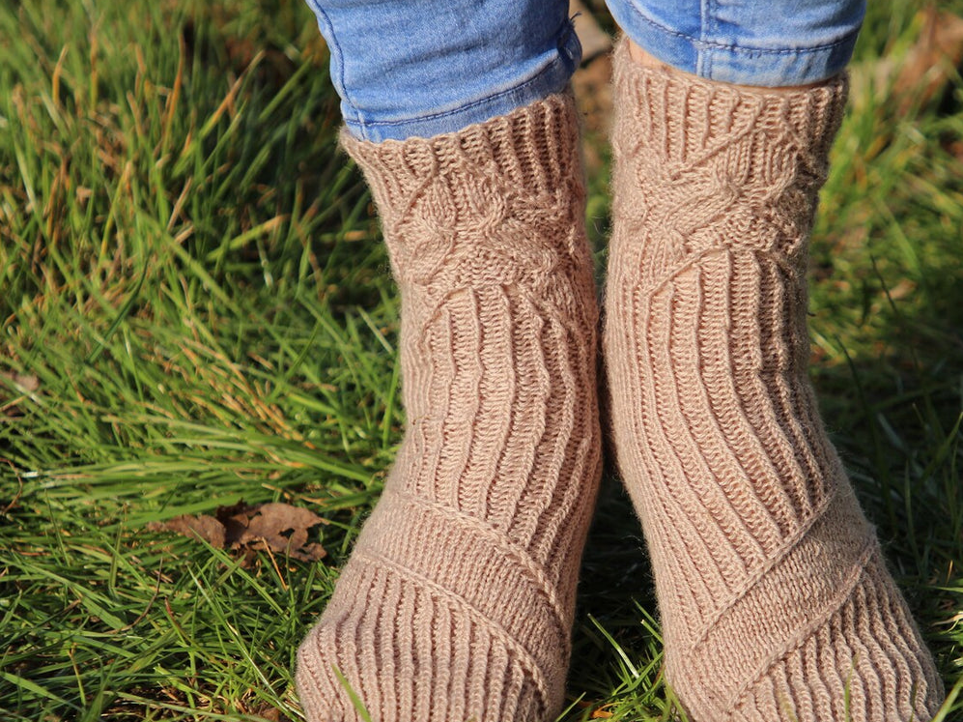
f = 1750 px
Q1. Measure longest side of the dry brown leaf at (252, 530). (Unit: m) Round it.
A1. 0.07 m

